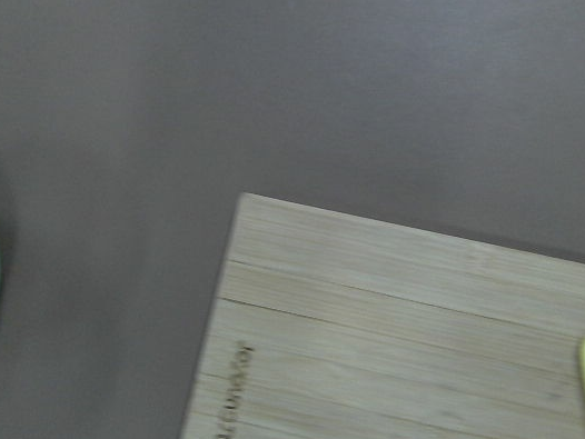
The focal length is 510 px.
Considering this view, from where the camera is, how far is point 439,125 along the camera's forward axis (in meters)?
0.32

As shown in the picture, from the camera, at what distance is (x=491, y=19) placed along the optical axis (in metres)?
0.32

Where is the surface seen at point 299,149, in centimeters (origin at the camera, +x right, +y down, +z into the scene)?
(0.5, -4.4, 32.1)

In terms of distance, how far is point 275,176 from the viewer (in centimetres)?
32.1

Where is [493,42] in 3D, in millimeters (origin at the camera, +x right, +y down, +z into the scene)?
(125, -110, 317)

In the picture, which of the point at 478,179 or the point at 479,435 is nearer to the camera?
the point at 479,435

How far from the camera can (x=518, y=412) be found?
0.29 metres

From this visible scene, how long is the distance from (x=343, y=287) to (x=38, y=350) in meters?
0.20

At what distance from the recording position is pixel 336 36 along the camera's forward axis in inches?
12.70

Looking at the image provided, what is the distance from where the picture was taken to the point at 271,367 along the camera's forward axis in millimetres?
301

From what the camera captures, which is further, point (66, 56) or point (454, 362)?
point (66, 56)

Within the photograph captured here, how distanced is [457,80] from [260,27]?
12.8 centimetres

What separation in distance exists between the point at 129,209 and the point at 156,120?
2.30 inches

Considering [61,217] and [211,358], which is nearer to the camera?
[211,358]

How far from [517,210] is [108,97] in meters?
0.27

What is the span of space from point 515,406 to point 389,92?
201 millimetres

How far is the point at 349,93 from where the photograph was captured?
1.053 ft

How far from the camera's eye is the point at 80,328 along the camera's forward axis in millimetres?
325

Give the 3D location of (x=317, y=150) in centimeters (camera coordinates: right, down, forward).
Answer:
(1.6, -4.3, 32.1)

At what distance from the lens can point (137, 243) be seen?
12.79 inches

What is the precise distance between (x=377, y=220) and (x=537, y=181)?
101mm
